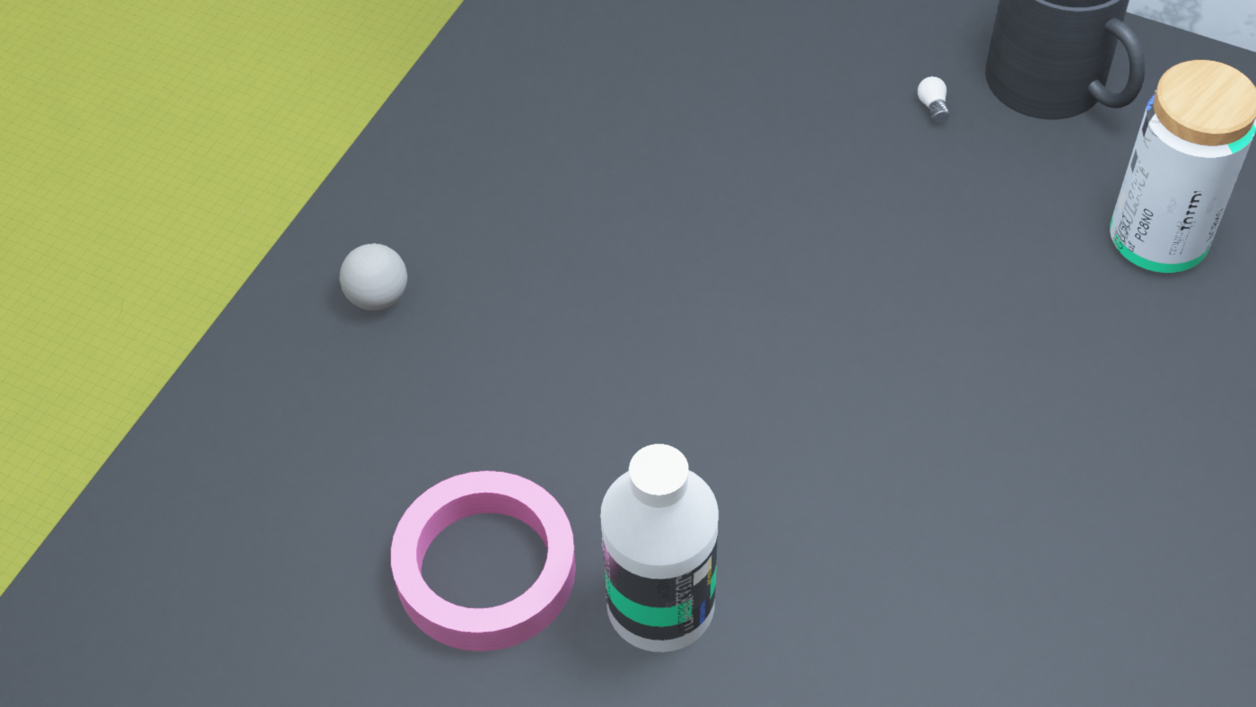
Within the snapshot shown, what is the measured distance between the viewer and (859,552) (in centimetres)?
104.5

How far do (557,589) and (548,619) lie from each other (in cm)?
2.1

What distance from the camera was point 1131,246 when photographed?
3.764 ft

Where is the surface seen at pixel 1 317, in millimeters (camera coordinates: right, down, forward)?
(-708, -41, 2017)

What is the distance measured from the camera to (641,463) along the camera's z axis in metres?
0.911

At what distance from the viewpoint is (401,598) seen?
3.351ft

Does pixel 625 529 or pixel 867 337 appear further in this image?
pixel 867 337

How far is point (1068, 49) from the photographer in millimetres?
1182

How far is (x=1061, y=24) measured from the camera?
116.5 cm

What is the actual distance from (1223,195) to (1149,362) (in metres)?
0.112

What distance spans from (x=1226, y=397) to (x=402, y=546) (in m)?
0.512

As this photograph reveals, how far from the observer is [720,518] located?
1.060 metres

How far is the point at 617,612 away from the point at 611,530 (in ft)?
0.260

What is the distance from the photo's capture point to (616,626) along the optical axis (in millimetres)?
1013

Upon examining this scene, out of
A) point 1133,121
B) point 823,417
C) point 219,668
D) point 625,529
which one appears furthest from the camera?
point 1133,121

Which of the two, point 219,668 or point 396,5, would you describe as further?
point 396,5

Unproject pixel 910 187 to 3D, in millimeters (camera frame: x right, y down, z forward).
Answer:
(190, -112, 1205)
